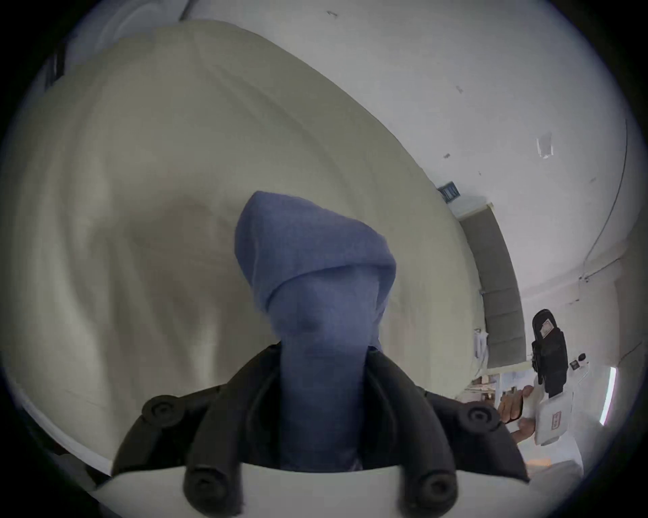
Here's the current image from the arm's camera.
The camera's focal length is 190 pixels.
how much further back is the spot at pixel x=463, y=376 compared to the spot at pixel x=397, y=220

By about 10.0cm.

Does the spot at pixel x=262, y=334 appear deeper in the image than the spot at pixel x=437, y=309? True or false?

False.

Hey, which is nearer the camera, the spot at pixel x=227, y=296 or the spot at pixel x=221, y=149?

Should be the spot at pixel x=227, y=296.

